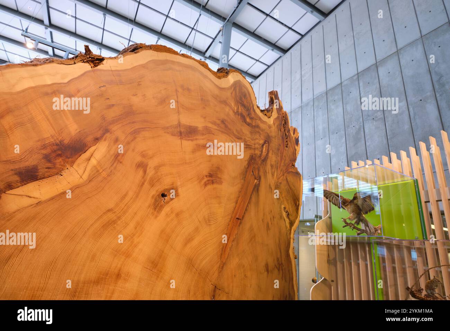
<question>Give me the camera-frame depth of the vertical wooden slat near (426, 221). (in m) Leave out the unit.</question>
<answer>2.53</answer>
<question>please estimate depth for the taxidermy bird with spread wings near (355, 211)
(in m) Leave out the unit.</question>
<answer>2.16</answer>
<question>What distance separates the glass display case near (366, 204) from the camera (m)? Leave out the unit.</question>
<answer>2.10</answer>
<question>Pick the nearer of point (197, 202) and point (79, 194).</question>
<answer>point (79, 194)</answer>
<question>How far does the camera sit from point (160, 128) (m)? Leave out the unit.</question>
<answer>1.23</answer>
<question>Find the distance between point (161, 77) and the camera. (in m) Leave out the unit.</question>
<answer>1.26</answer>
